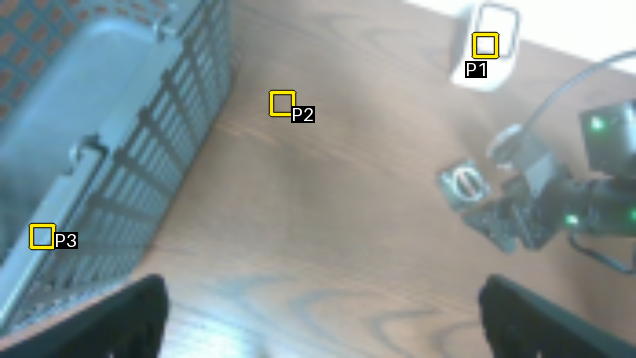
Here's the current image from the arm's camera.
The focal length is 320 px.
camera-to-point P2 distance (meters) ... 0.53
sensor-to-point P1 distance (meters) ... 0.53
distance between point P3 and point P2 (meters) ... 0.38
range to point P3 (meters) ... 0.21
